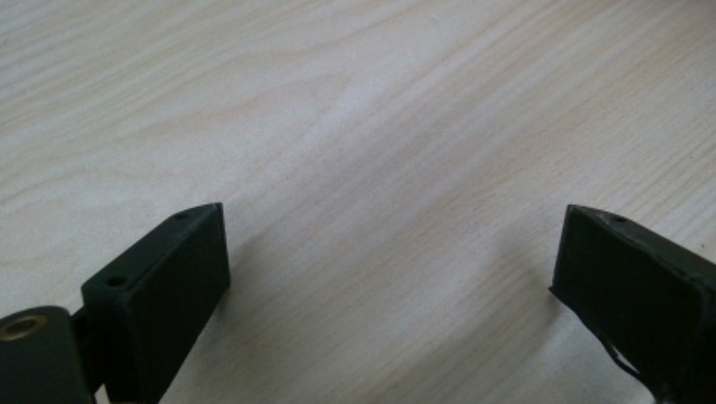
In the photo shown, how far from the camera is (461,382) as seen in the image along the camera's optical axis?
9.5 cm

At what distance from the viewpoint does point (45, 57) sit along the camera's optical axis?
125 millimetres

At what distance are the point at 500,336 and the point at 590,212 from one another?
1.60 inches

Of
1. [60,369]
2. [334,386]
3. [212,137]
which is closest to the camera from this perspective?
[60,369]

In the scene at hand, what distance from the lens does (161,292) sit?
0.066 meters

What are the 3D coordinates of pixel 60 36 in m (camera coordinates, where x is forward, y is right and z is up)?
(0.128, -0.103, 0.057)

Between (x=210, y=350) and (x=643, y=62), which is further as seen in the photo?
(x=643, y=62)

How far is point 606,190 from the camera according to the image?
0.112 m

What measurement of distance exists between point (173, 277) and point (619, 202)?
0.399 feet

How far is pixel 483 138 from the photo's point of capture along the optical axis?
0.117 metres

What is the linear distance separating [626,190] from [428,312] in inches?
2.84

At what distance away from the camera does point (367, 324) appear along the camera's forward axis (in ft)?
0.324

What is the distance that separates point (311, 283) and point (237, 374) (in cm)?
2.9

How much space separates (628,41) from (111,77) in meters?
0.179

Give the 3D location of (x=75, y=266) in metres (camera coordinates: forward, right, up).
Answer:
(0.103, -0.079, -0.018)

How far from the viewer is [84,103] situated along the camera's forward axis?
119 millimetres

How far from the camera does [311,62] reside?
0.411 ft

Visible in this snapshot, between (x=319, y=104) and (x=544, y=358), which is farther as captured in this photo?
(x=319, y=104)

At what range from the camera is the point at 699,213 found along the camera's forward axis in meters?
0.109

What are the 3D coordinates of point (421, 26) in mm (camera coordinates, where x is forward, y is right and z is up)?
(131, 23, 62)

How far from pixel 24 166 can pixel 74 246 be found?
3.2 centimetres

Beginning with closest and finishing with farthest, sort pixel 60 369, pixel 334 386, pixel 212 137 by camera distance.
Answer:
pixel 60 369, pixel 334 386, pixel 212 137

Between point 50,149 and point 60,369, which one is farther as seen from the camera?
point 50,149
